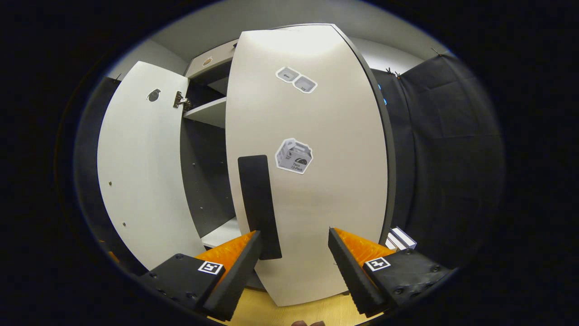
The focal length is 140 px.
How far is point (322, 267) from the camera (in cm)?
22.6
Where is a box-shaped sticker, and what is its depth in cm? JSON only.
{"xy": [294, 156], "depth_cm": 21.0}
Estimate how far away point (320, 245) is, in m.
0.221
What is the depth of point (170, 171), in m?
0.277
